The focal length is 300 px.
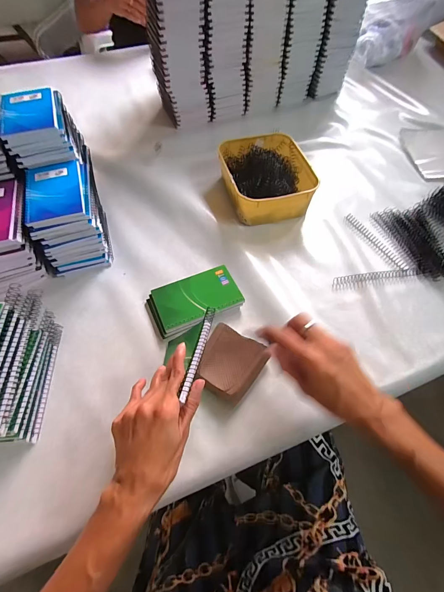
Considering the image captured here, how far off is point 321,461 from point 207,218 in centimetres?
46.2

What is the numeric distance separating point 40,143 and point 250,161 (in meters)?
0.36

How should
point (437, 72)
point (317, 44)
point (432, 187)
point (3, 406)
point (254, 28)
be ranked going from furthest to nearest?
1. point (437, 72)
2. point (317, 44)
3. point (254, 28)
4. point (432, 187)
5. point (3, 406)

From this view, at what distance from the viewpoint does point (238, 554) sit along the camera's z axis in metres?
0.47

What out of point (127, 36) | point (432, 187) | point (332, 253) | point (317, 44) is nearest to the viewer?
point (332, 253)

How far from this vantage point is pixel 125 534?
0.26 meters

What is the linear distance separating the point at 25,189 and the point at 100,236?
0.13 meters

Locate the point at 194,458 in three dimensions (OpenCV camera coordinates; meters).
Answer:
(-0.034, 0.199, 0.371)

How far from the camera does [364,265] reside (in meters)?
0.53

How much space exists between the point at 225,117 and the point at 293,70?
0.21 metres

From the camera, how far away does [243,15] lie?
0.64 metres

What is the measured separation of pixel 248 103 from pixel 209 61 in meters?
0.15

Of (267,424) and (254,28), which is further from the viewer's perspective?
(254,28)

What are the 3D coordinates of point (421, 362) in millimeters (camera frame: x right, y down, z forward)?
(292, 98, 442)

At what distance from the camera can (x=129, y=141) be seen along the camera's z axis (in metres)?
0.76

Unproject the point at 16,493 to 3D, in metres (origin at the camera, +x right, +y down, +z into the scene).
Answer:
(-0.237, 0.226, 0.348)

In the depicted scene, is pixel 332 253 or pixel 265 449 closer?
pixel 265 449

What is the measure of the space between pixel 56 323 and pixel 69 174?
243mm

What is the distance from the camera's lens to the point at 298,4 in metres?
0.67

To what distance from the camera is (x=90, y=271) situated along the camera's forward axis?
53.0 centimetres

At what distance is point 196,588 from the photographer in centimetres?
42.2

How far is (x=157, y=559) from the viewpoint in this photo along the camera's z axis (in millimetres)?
467

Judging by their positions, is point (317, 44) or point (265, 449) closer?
point (265, 449)
